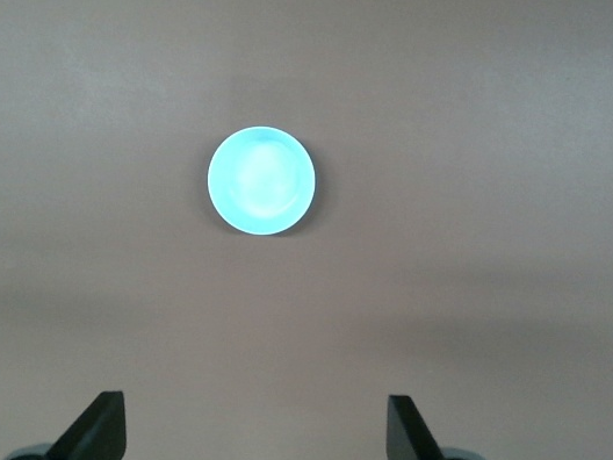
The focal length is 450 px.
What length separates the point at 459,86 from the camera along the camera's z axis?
0.526 m

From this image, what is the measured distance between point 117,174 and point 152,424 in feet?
1.112

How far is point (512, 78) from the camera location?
1.722ft

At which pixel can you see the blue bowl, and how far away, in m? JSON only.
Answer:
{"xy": [262, 182], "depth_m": 0.541}

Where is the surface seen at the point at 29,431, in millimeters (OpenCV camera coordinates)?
(-386, 281, 599)

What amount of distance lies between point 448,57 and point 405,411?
0.482 m

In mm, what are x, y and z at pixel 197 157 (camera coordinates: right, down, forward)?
(-131, -87, 539)

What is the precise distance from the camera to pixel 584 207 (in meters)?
0.548

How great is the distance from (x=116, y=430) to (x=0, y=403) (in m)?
0.604

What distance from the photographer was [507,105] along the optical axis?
0.530m

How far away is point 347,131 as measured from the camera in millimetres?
534

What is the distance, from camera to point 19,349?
57.9 centimetres

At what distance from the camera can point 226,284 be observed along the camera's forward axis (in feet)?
1.851

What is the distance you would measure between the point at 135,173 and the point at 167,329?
20.3 cm

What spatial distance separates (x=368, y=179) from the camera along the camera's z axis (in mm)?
543

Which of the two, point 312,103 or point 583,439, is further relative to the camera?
point 583,439

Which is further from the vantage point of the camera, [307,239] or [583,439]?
[583,439]

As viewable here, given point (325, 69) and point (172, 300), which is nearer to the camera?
point (325, 69)
